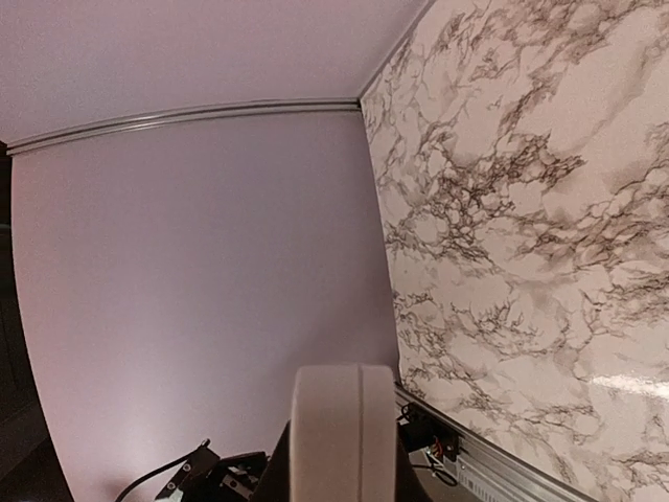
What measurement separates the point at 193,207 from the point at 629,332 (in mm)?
831

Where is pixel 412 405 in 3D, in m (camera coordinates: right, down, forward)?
(0.190, 0.348, 0.735)

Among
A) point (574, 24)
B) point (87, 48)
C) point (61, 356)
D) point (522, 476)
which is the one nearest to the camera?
point (574, 24)

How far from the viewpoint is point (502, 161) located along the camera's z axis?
41.2cm

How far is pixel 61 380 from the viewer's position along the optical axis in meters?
0.68

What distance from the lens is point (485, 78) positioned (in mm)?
407

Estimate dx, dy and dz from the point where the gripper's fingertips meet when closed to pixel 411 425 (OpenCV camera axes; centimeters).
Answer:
(16.9, 30.6, 56.5)

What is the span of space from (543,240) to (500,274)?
96 mm

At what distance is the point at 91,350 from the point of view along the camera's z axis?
2.340 ft

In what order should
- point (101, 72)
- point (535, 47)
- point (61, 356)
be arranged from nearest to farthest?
point (535, 47), point (101, 72), point (61, 356)

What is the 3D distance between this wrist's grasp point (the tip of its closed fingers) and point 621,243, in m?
0.32

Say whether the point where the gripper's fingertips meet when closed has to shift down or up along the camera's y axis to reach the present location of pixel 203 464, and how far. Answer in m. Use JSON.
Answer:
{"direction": "down", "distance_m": 0.112}

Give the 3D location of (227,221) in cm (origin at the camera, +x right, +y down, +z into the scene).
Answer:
(-23.1, -6.3, 81.9)

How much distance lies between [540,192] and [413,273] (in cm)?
36.7

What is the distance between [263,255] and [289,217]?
0.360ft

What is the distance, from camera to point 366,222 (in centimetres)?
89.6

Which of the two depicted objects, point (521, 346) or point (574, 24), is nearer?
point (574, 24)

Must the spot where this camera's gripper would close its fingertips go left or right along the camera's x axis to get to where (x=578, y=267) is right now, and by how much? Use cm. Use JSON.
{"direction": "right", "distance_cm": 26.1}

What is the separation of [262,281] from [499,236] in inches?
21.59

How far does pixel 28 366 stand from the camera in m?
2.54

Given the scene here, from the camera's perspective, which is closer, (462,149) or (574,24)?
(574,24)

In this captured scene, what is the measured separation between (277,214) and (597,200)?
2.240 feet

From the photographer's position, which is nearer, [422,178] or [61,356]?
[422,178]

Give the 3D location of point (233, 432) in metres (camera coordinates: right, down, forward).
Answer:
(-0.226, 0.447, 0.781)

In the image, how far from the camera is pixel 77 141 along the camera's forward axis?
734 mm

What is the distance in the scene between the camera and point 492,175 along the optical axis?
17.06 inches

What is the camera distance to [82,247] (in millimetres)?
727
